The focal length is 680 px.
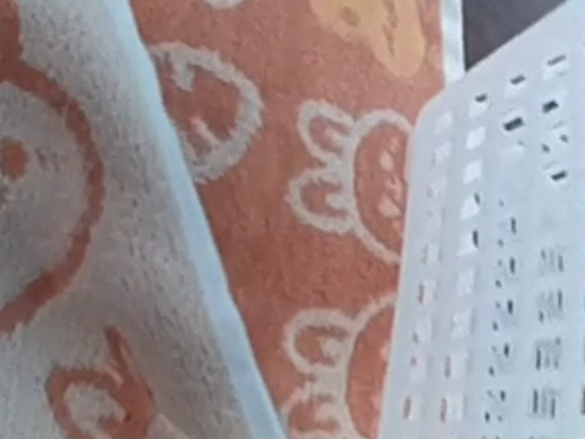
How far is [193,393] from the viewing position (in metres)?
0.148

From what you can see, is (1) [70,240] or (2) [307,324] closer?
(1) [70,240]

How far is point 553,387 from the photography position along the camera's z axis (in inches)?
5.49

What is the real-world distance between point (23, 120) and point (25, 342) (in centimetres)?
4.4

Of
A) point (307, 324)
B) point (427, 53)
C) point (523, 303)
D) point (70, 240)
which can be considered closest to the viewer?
point (70, 240)

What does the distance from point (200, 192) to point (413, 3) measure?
0.123 m

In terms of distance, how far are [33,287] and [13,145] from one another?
28 millimetres

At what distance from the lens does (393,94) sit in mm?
218

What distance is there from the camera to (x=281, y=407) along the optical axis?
166 mm

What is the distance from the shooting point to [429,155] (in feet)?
0.676

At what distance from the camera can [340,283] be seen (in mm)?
188

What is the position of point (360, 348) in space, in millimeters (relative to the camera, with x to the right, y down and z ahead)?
(19, 36, 189)

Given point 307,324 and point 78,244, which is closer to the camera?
point 78,244

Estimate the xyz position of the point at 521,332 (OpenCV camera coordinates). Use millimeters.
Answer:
(54, 26, 154)

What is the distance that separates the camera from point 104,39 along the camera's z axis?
137 mm

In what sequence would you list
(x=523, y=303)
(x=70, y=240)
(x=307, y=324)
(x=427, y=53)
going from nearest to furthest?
(x=70, y=240) < (x=523, y=303) < (x=307, y=324) < (x=427, y=53)

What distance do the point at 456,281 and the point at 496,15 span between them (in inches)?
6.26

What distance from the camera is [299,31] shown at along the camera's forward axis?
19.1cm

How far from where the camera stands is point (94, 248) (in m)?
0.137

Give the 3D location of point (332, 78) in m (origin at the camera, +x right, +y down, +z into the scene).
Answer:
(0.012, -0.042, 0.198)

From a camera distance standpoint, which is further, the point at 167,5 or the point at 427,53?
the point at 427,53

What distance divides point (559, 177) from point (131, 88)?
0.102m

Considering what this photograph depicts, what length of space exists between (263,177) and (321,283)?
0.033 m
